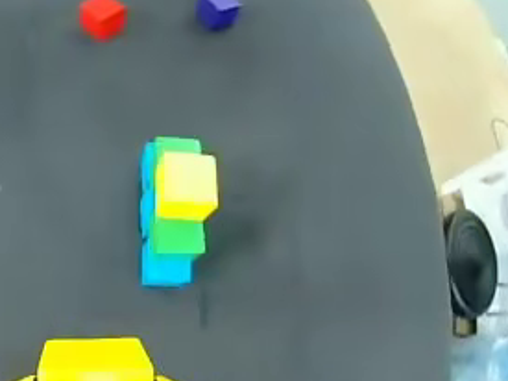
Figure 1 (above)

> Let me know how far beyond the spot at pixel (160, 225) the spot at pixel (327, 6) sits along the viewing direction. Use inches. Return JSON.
{"answer_in": 10.1}
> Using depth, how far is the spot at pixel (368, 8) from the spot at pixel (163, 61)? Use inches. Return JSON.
{"answer_in": 14.0}
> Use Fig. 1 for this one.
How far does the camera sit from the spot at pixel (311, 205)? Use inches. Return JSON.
{"answer_in": 13.9}
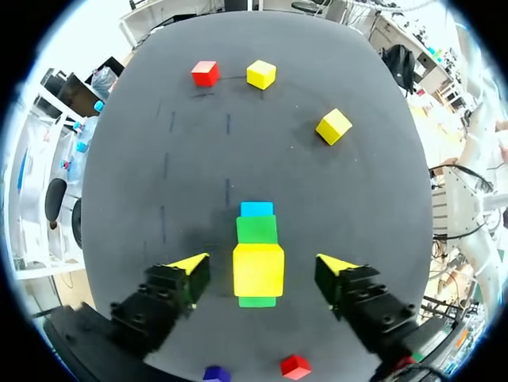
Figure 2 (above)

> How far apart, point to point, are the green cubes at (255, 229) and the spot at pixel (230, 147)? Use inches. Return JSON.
{"answer_in": 4.5}
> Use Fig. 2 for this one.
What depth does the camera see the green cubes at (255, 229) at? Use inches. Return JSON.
{"answer_in": 4.9}
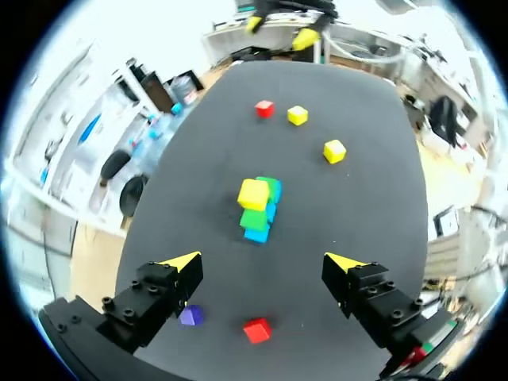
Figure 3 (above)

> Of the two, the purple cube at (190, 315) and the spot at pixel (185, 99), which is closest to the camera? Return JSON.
{"answer": "purple cube at (190, 315)"}
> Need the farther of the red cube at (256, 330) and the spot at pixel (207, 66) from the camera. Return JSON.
{"answer": "spot at pixel (207, 66)"}
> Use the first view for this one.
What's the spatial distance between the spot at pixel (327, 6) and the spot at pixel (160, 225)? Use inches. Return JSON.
{"answer_in": 16.0}
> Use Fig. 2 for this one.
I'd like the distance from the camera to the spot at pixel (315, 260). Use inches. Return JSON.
{"answer_in": 7.1}
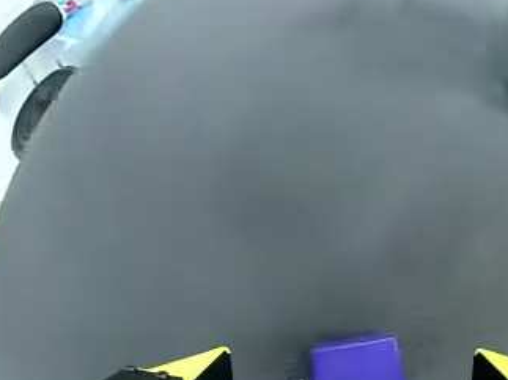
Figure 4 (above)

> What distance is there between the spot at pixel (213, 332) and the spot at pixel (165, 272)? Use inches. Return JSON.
{"answer_in": 1.4}
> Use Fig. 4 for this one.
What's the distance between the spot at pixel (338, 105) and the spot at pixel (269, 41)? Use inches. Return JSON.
{"answer_in": 2.7}
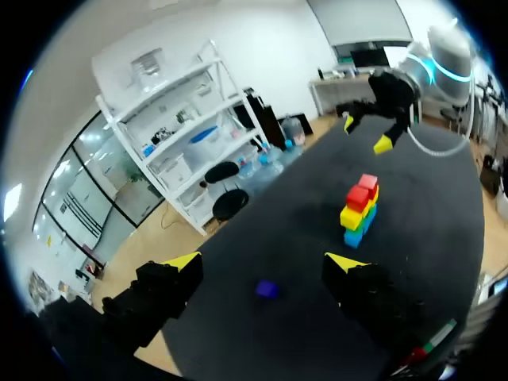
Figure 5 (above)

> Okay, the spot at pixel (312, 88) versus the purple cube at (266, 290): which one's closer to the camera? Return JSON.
{"answer": "purple cube at (266, 290)"}
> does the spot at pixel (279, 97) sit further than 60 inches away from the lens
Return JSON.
{"answer": true}
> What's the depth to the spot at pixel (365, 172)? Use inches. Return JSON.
{"answer_in": 16.2}
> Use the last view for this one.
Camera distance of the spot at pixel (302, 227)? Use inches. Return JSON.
{"answer_in": 15.0}
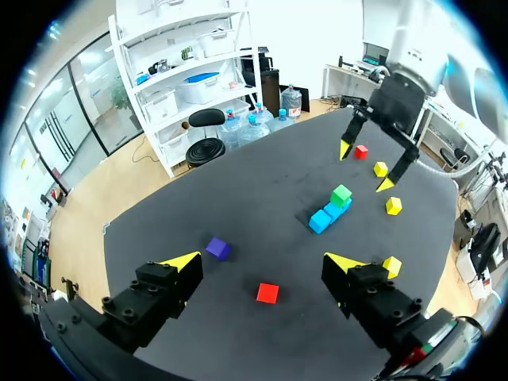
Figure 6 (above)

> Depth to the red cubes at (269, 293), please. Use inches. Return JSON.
{"answer_in": 8.8}
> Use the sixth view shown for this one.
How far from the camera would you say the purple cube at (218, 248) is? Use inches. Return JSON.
{"answer_in": 10.9}
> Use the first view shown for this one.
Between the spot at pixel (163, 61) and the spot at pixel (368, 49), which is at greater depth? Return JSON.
{"answer": "spot at pixel (368, 49)"}
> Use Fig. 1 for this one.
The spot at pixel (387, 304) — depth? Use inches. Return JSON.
{"answer_in": 14.0}
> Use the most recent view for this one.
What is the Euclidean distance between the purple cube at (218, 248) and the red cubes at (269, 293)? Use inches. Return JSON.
{"answer_in": 4.6}
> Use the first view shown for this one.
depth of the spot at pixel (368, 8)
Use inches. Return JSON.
{"answer_in": 20.8}
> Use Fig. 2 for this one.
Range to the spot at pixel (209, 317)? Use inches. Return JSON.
{"answer_in": 6.4}
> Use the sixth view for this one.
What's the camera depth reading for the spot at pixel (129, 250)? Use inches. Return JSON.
{"answer_in": 11.8}
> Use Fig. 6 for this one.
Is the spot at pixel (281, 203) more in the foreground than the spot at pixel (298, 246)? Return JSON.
{"answer": false}
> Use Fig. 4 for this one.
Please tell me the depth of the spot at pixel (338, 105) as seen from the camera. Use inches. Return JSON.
{"answer_in": 6.7}
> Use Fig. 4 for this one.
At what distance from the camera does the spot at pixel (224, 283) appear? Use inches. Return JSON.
{"answer_in": 5.7}
